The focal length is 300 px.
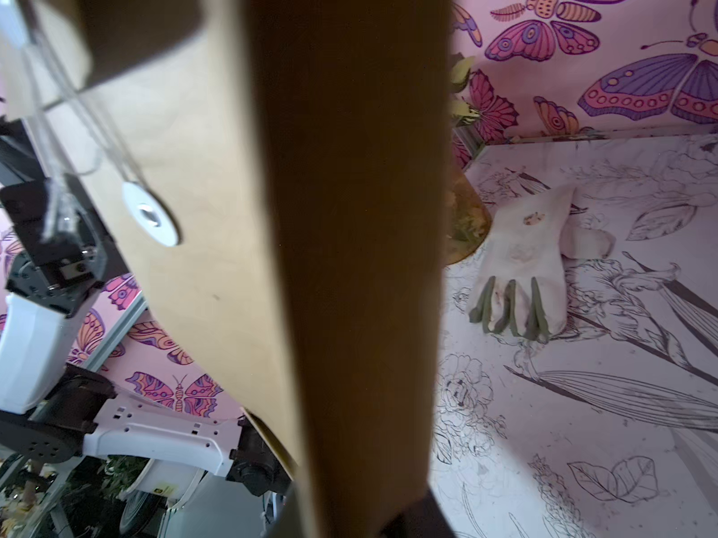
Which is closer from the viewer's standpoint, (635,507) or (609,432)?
(635,507)

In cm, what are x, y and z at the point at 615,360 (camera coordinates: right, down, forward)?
(27.1, 8.9, 32.1)

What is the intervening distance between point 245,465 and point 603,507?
0.448 meters

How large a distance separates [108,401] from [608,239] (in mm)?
714

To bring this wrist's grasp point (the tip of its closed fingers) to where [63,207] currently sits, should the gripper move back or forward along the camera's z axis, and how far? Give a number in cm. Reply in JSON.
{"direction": "forward", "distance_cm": 8.9}

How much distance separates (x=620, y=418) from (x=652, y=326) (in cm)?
9.6

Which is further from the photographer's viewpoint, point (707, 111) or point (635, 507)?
point (707, 111)

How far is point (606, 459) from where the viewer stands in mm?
286

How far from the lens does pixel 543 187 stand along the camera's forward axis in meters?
0.527

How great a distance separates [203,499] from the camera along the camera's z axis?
30.50 inches

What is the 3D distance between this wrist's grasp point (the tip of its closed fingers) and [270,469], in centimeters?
48.8

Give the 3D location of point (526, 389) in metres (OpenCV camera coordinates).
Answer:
(0.202, 0.136, 0.368)

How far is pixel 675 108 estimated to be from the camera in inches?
16.45

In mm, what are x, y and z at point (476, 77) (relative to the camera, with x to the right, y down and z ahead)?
(251, -382, 642)

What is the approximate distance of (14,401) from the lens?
35.6 cm

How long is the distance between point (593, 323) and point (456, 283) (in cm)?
22.0

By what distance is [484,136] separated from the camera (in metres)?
0.777

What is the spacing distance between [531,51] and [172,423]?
2.620ft

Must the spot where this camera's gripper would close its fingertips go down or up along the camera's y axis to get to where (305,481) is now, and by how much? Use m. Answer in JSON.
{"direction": "up", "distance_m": 0.019}

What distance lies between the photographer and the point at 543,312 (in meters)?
0.392

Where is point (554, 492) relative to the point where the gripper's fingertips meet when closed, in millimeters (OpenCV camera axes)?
(191, 155, 204)

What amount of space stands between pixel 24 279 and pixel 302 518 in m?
0.359

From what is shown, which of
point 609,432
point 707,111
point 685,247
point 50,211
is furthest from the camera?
point 707,111

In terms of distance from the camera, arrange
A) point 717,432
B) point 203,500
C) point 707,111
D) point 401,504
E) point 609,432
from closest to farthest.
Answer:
point 401,504
point 717,432
point 609,432
point 707,111
point 203,500

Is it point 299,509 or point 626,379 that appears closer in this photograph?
point 299,509

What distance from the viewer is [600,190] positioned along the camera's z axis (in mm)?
443

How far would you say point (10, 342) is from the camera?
0.314 m
